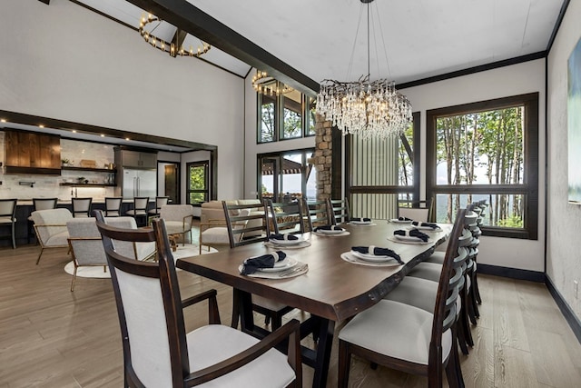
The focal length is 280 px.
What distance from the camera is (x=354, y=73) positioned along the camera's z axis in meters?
4.31

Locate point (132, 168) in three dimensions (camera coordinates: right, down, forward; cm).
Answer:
(-486, -78, 868)

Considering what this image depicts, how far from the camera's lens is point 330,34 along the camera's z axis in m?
3.27

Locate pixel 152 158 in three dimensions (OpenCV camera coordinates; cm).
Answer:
(-455, -117, 937)

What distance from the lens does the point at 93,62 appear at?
19.2 ft

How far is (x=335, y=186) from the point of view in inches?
209

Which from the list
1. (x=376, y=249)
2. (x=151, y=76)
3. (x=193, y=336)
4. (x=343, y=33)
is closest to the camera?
(x=193, y=336)

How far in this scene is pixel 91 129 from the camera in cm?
581

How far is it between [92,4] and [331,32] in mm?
5557

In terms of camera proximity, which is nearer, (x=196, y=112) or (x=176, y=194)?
(x=196, y=112)

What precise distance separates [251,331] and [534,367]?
1805 millimetres

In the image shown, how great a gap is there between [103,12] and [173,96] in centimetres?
208

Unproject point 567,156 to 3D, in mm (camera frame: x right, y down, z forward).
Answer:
(2376, -319, 2424)

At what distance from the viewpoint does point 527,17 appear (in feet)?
9.52

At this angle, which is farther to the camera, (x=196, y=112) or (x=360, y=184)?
(x=196, y=112)

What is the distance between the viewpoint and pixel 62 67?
5441 millimetres

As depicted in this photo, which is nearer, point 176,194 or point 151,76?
point 151,76

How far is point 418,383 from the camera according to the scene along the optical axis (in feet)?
5.35

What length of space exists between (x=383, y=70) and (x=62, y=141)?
329 inches

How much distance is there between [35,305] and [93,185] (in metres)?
6.52

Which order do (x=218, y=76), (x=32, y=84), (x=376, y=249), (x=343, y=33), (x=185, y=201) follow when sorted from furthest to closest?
(x=185, y=201), (x=218, y=76), (x=32, y=84), (x=343, y=33), (x=376, y=249)

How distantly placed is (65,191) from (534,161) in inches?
396

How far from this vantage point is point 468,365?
1805mm
